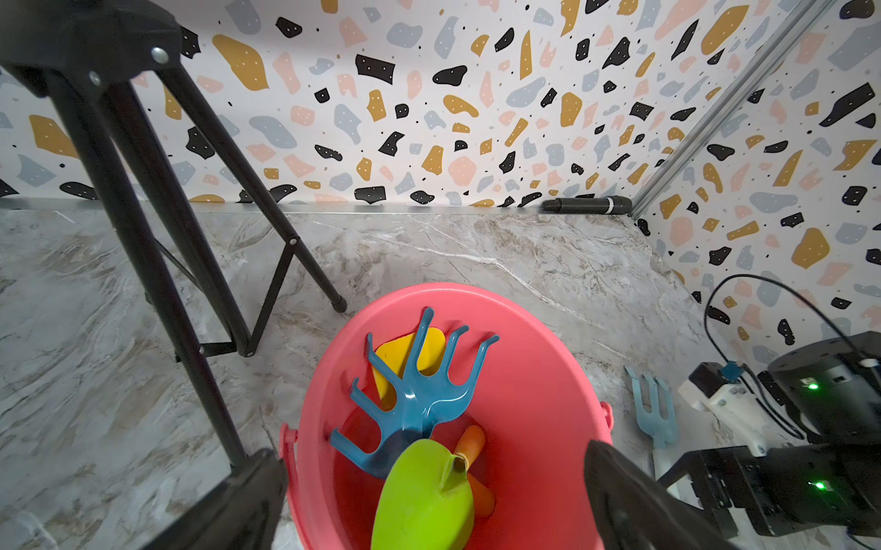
Someone ordered these by distance from the lens, farthest first: the orange handle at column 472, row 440, then the green spade. Is that correct or wrong?
correct
With the picture turned half a revolution, where would the gripper lie relative to the orange handle, right or left?
right
If the two were slid sideways, each keeping its distance from the camera, until they overlapped in the picture, which of the orange handle or the green spade would be partly hidden?
the orange handle
Suppose the picture is drawn on a screen starting at its top row. Which shows up first, the green spade or the blue forked plastic rake?
the blue forked plastic rake
